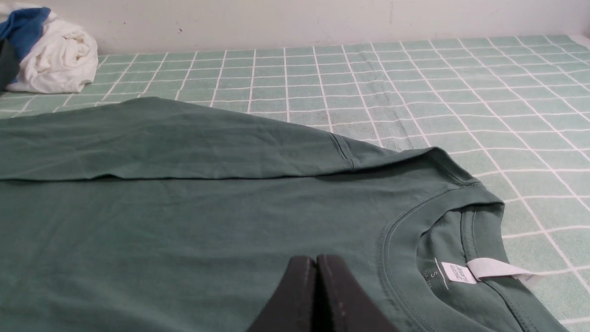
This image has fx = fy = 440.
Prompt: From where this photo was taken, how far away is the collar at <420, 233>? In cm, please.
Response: 35.3

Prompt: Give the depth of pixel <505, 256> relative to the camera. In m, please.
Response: 0.326

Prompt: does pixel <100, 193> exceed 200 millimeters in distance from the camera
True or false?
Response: true

